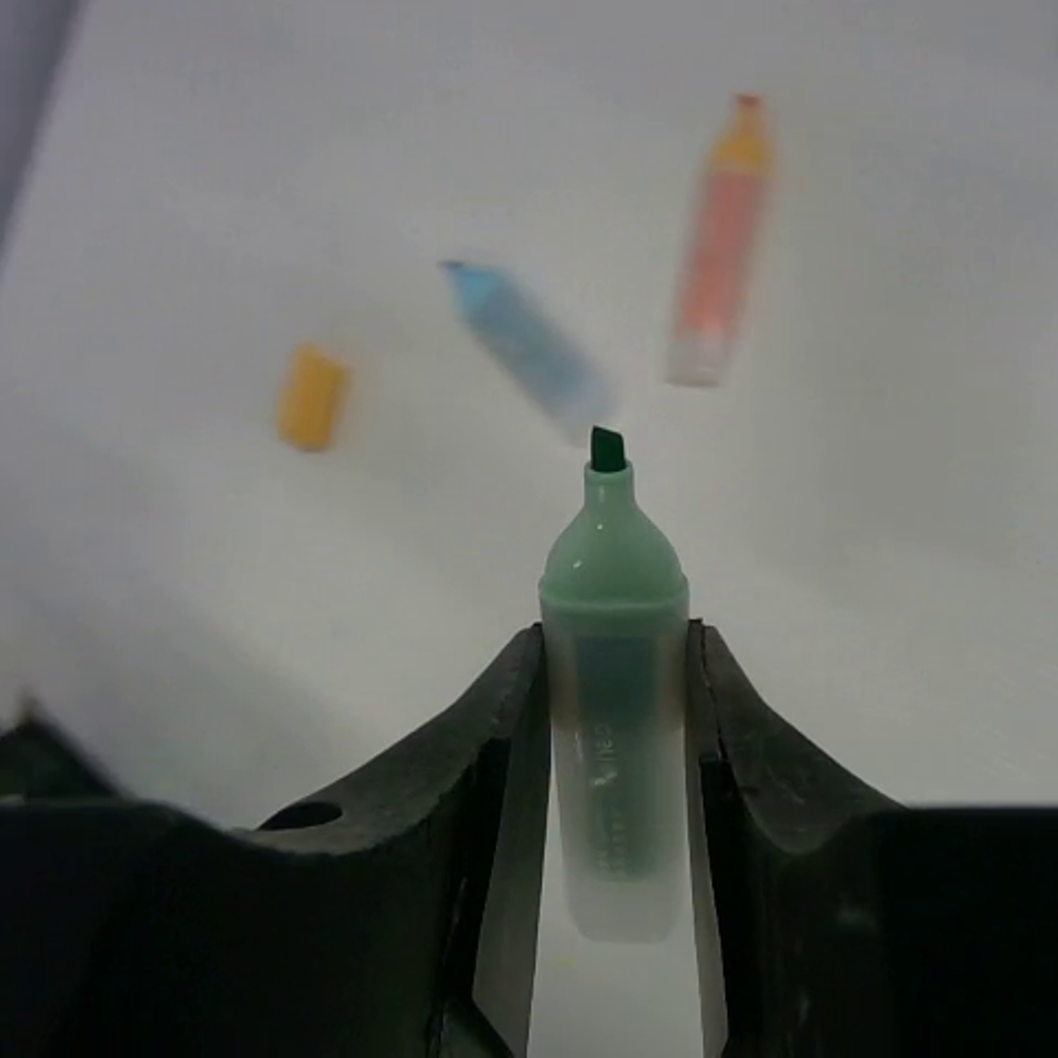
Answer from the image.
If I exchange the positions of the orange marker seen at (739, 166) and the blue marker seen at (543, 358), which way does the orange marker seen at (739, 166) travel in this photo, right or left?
left
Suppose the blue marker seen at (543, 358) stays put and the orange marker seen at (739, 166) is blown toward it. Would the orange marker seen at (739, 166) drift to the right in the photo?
no
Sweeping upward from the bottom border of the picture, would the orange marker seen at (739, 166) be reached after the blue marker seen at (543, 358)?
yes
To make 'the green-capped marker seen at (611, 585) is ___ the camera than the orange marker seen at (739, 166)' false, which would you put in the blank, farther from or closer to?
farther from
